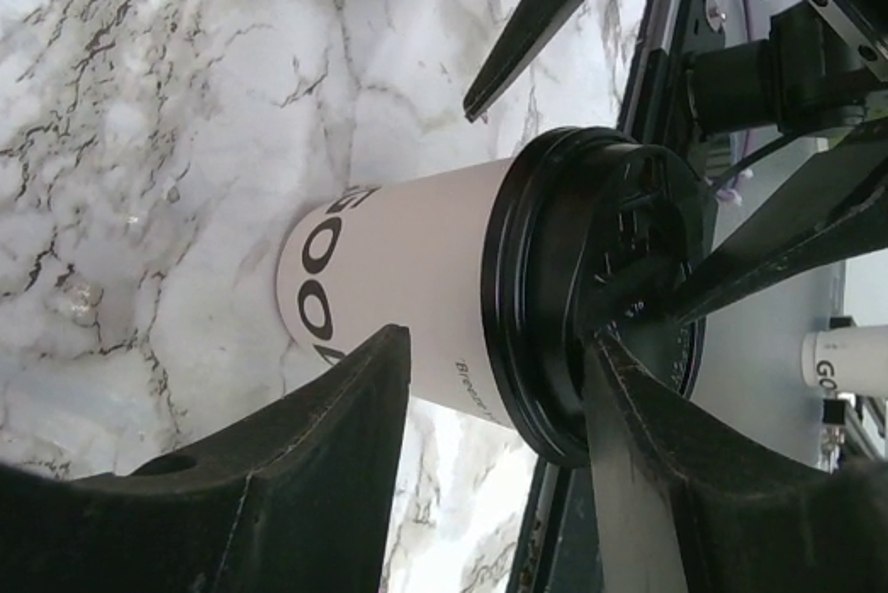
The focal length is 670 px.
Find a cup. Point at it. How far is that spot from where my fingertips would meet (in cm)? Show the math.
Where the fingertips would meet: at (493, 343), depth ≈ 14.9 cm
Cup: at (489, 259), depth ≈ 14.9 cm
Forward = object depth - fingertip depth = 14.9 - 14.9 = 0.0 cm
Right of the fingertips ≈ -0.1 cm
Down from the fingertips ≈ -1.9 cm
Total distance = √(forward² + right² + down²) = √(0.0² + (-0.1)² + (-1.9)²) = 1.9 cm
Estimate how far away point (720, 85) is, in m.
0.476
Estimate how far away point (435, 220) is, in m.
0.171
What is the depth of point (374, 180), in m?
0.262
